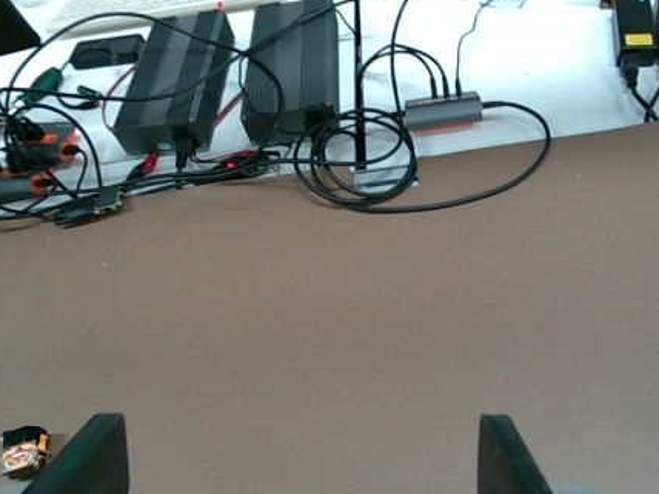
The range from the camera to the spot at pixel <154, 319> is 0.67 m.
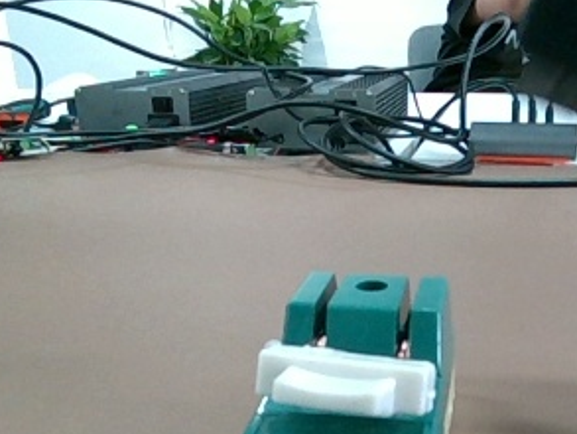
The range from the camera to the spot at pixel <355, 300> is 0.20 m.
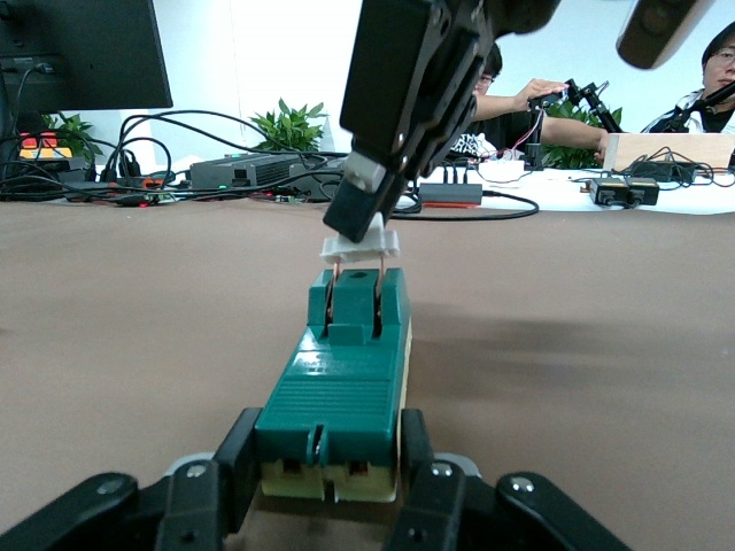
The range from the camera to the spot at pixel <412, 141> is 0.21 m.
